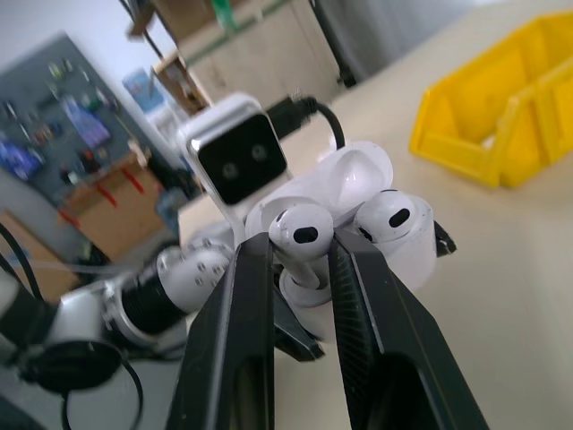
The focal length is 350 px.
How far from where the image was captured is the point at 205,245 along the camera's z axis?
0.28 m

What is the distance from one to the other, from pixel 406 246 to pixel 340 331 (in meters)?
0.05

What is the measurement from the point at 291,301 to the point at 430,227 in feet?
0.17

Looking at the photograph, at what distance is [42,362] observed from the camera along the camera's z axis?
263mm

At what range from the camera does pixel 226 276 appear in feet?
0.25

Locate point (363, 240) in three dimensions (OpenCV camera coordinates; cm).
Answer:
(2.0, 0.7, 8.8)

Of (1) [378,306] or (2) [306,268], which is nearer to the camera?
(1) [378,306]

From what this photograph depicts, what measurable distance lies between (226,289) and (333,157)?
66 mm

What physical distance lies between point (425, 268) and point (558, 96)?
0.26 m

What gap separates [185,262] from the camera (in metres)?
0.27

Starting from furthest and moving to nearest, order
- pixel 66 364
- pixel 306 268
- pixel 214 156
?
pixel 66 364 > pixel 214 156 > pixel 306 268

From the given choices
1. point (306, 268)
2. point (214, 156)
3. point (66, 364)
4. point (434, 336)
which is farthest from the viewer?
point (66, 364)

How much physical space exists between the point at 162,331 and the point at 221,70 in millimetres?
1060

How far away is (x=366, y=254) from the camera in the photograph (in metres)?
0.08

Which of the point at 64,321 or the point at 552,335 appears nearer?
the point at 552,335

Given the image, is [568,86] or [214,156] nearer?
[214,156]

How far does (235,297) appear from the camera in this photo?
0.219ft

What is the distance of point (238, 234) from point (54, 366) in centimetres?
19.1

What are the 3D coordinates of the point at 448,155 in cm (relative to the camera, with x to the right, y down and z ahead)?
(16.3, -5.7, 34.3)

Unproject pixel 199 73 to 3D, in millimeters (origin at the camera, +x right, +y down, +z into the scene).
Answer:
(-272, -460, 1157)

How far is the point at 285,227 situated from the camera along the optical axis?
0.313ft

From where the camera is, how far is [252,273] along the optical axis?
7.3 cm

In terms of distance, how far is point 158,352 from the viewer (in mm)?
301
